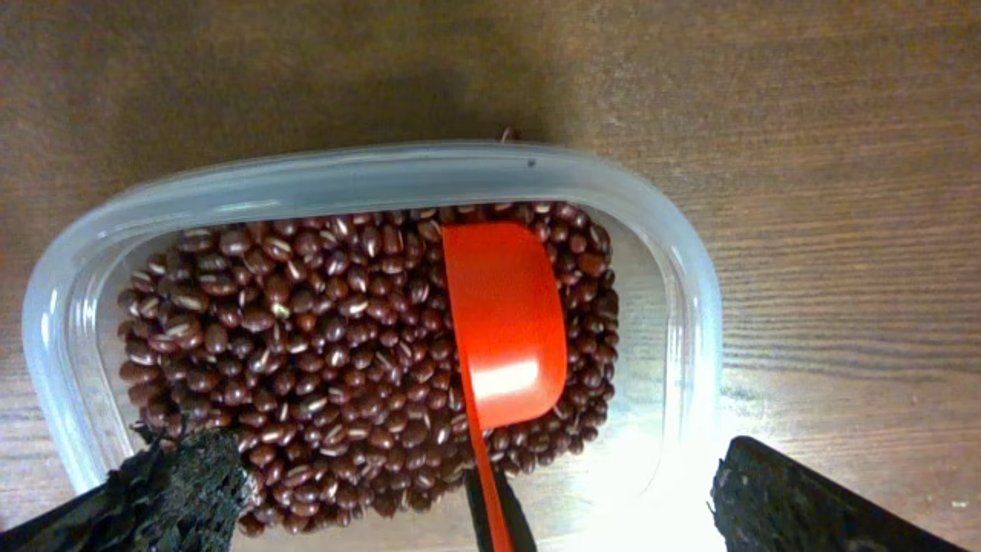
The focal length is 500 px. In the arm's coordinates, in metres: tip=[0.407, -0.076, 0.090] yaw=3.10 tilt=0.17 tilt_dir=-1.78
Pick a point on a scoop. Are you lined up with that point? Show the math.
Scoop: pixel (509, 324)
Spot straight below the gripper: (482, 377)
Gap right in the picture ≈ 0.006 m
Gap up in the picture ≈ 0.013 m
Picture right, in the arm's axes = (cos(yaw), sin(yaw)) = (cos(3.10), sin(3.10)) = (-0.999, 0.042)
Picture up, in the arm's axes = (-sin(yaw), cos(yaw)) = (-0.042, -0.999)
Move = gap right * picture right + gap up * picture up = 0.006 * (-0.999, 0.042) + 0.013 * (-0.042, -0.999) = (-0.007, -0.013) m
Target = tip + move = (0.407, -0.076) + (-0.007, -0.013) = (0.400, -0.089) m
Distance to move = sqrt((-0.007)^2 + (-0.013)^2) = 0.015 m
Lined up (within 0.02 m)? 0.015 < 0.02, so yes
